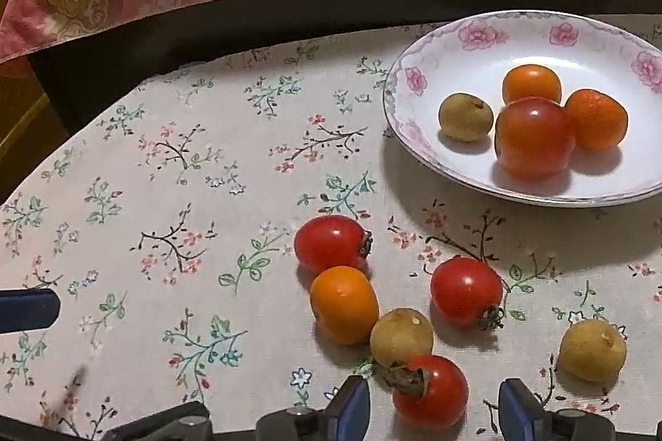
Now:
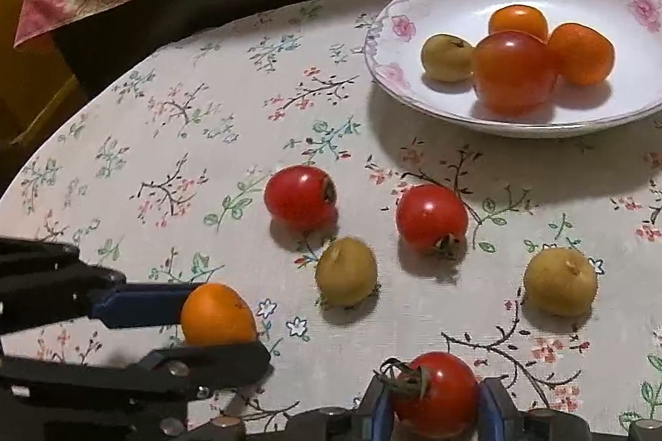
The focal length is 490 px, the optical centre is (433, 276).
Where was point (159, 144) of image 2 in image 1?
[157, 190]
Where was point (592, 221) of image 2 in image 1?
[613, 288]
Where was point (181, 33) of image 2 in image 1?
[167, 64]
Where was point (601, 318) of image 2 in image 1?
[627, 382]
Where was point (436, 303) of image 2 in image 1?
[473, 371]
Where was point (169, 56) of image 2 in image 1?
[157, 91]
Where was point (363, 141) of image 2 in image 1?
[381, 201]
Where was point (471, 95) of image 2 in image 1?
[491, 157]
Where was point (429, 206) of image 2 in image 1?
[468, 280]
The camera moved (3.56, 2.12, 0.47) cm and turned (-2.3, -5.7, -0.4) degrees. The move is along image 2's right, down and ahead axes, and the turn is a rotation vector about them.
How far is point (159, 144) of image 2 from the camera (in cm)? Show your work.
Same point in image 1: (157, 190)
Lens distortion: too large to triangulate
Estimated depth ~ 28.2 cm
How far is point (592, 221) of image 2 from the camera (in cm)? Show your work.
Same point in image 1: (613, 288)
Lens distortion: too large to triangulate
Estimated depth ~ 19.9 cm
